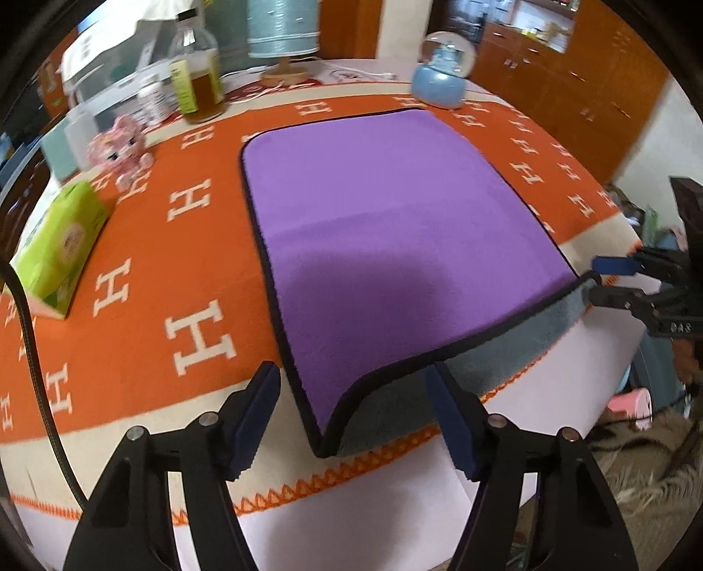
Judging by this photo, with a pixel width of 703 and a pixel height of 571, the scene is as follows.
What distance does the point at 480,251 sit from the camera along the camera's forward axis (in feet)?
0.69

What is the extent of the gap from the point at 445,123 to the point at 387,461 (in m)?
0.44

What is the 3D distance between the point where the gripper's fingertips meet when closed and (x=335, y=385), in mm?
29

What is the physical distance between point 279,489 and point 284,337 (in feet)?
0.31

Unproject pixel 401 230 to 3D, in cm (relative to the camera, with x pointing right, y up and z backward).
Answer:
(4.2, 5.4, -21.2)

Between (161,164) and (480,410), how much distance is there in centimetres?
39.4

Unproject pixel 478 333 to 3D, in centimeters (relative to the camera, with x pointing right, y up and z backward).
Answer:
(8.6, -2.4, -16.6)

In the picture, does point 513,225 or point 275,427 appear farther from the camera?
point 513,225

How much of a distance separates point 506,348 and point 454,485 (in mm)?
97

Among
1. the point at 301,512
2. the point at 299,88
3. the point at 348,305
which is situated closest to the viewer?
the point at 301,512

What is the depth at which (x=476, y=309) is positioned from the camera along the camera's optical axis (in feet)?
0.60

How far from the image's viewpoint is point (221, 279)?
0.603ft

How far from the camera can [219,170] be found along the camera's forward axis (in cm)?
24.4

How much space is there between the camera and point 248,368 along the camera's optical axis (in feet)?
0.51

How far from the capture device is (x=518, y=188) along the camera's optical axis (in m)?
0.28

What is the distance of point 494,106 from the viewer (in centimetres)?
44.0

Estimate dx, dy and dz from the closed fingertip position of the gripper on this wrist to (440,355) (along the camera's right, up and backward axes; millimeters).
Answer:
(54, 1, -21)

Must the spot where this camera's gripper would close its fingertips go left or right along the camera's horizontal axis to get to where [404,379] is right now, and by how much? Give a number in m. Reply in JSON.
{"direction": "right", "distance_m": 0.030}

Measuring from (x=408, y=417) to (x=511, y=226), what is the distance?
214 millimetres

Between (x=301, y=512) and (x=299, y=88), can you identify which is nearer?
(x=301, y=512)

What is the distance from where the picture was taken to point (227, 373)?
0.505ft

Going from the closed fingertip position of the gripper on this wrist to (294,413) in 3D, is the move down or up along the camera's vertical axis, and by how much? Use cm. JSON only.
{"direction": "down", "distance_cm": 3.3}

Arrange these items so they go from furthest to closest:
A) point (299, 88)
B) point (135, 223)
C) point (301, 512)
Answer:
point (299, 88)
point (135, 223)
point (301, 512)

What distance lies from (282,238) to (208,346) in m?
0.10

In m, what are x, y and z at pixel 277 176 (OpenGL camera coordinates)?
(-0.068, 0.115, -0.233)

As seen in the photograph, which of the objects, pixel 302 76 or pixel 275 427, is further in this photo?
pixel 302 76

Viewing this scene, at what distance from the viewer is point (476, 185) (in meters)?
0.26
